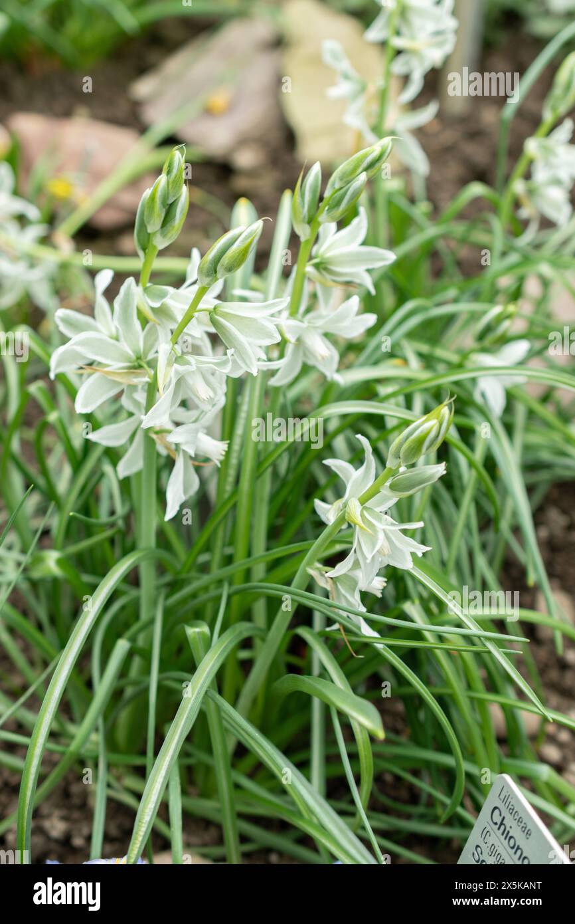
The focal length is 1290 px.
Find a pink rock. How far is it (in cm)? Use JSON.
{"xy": [80, 159], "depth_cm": 81.4}
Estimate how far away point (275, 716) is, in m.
0.487
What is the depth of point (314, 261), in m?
0.438
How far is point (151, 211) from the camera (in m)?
0.397
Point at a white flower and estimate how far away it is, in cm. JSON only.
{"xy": [368, 522], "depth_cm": 39.5}
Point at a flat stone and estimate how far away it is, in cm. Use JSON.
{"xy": [218, 88], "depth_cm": 88.2}
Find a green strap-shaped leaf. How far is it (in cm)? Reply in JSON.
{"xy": [58, 691], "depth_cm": 40.1}
